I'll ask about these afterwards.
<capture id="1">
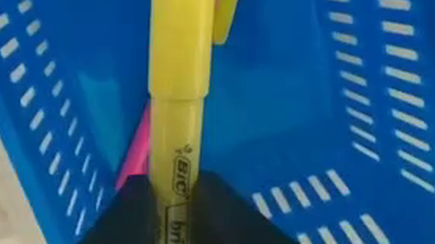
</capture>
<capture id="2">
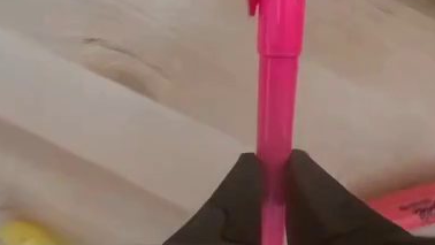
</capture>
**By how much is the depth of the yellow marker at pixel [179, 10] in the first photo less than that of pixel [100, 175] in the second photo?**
9.6 centimeters

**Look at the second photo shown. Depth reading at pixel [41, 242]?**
roughly 19.6 centimeters

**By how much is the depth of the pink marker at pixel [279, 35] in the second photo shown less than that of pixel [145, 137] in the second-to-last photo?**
8.6 centimeters

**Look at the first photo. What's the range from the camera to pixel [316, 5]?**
roughly 18.0 centimeters

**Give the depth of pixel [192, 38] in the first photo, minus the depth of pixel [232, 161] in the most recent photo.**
-8.4 centimeters

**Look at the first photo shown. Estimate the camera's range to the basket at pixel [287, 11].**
roughly 18.0 centimeters

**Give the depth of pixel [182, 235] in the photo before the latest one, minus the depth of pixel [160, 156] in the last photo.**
-7.9 centimeters

